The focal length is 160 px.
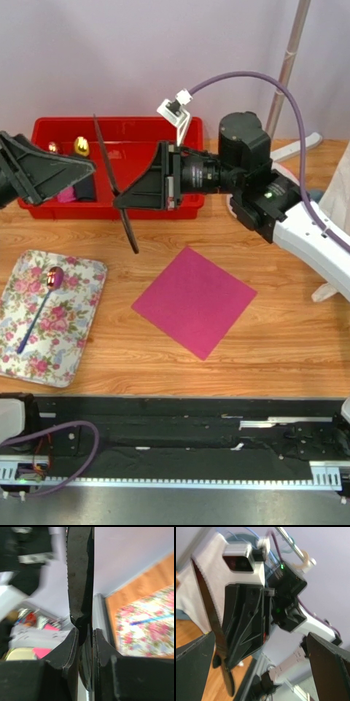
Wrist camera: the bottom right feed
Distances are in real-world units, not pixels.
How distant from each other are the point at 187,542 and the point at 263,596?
31.48 inches

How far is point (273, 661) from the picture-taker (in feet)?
3.413

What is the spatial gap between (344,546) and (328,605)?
0.297 metres

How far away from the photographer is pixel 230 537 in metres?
0.651

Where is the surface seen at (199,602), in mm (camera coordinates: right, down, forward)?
(-284, -50, 711)

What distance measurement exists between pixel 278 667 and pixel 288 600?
0.404 metres

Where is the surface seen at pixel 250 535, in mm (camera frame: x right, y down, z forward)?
(-50, -314, 644)

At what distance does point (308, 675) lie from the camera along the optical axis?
991mm

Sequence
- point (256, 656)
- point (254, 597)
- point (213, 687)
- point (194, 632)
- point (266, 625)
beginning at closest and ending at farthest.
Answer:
point (254, 597) → point (266, 625) → point (213, 687) → point (194, 632) → point (256, 656)

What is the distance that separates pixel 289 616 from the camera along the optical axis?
0.345 meters

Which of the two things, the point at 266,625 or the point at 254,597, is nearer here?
the point at 254,597

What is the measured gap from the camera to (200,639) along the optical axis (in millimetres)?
116

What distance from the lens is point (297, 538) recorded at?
79.5 cm

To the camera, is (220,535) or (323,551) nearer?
(220,535)

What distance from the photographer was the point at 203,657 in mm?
118

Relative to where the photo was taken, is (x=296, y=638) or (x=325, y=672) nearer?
(x=325, y=672)

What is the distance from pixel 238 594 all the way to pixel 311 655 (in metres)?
0.149

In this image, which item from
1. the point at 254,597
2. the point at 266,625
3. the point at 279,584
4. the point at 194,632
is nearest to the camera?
the point at 254,597

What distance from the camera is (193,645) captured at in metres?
0.103

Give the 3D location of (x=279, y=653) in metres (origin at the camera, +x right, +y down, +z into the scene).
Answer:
(0.104, 0.248, 1.013)

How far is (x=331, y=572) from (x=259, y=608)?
69.7 cm

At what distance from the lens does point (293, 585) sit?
0.992 feet

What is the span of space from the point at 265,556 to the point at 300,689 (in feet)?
3.443
